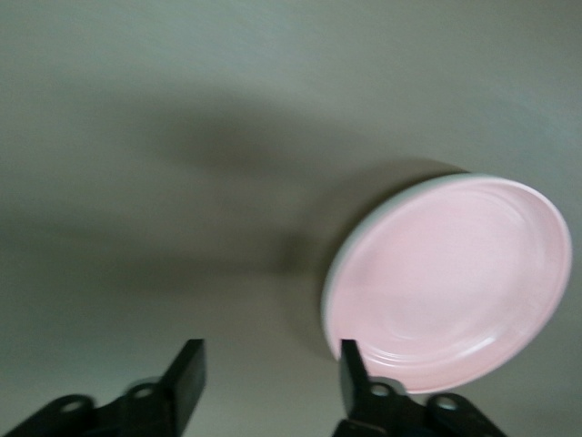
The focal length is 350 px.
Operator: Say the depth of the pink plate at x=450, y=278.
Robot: Roughly 292 mm.
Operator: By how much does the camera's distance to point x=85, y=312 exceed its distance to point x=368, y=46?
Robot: The gap is 41 mm.
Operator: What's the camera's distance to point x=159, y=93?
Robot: Around 208 mm.
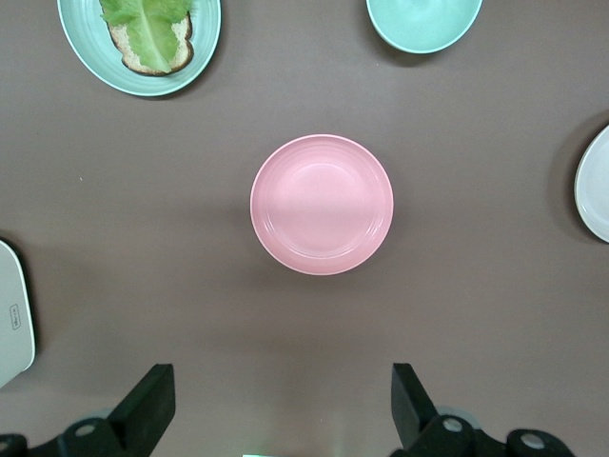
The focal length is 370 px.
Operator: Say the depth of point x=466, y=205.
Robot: Roughly 531 mm.
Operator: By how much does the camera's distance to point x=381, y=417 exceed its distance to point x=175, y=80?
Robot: The gap is 153 mm.
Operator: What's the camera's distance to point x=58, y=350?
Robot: Around 606 mm.
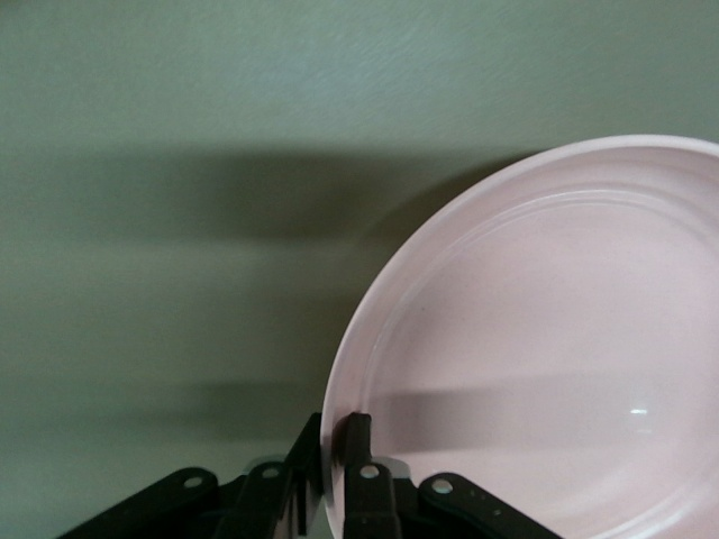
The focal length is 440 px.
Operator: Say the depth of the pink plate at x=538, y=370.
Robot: Roughly 162 mm.
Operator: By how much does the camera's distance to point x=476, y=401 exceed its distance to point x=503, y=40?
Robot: The gap is 37 mm.
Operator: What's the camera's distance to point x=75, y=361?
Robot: Around 156 mm.
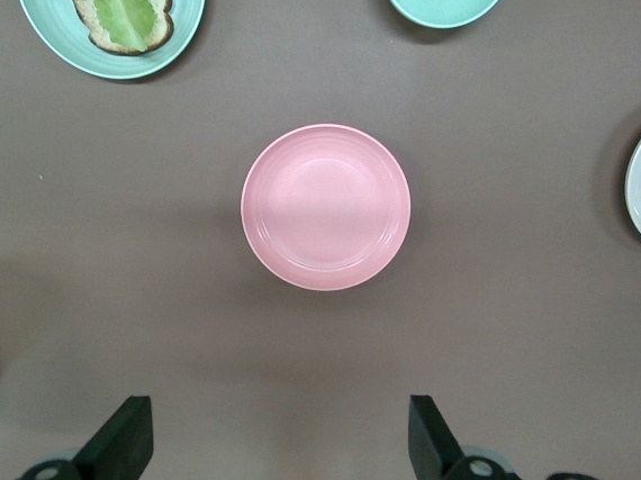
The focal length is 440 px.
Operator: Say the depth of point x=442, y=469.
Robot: Roughly 114 mm.
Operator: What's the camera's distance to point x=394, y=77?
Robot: Around 494 mm.
